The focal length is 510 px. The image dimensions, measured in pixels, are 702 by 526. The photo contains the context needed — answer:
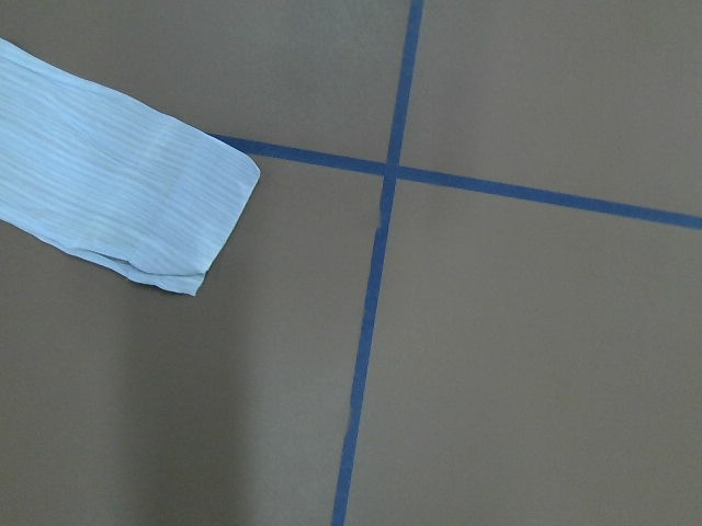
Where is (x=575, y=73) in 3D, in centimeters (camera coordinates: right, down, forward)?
(17.6, -14.8, 40.0)

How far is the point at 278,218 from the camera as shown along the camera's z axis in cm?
38.3

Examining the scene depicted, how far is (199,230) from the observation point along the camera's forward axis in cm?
37.5

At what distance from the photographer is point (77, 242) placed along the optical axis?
0.369 m

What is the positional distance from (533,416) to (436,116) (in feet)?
0.812

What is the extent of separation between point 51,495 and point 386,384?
261 mm

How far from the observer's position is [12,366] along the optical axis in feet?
1.206

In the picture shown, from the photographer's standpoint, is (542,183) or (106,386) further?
(542,183)

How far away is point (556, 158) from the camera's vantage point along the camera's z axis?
15.72 inches

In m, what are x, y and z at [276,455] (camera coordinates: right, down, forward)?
(-0.057, 0.147, 0.384)

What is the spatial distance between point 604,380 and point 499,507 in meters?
0.131

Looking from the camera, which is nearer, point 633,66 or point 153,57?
point 153,57

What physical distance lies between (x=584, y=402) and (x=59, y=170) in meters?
0.437

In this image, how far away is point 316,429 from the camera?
1.268ft

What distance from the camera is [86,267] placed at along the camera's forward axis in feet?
1.222

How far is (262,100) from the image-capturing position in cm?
38.2

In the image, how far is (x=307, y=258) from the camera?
385 mm

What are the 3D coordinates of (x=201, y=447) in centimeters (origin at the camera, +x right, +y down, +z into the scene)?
(-11.3, 14.0, 38.0)

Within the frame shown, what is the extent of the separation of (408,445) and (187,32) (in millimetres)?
355

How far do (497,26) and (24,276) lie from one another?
15.84 inches
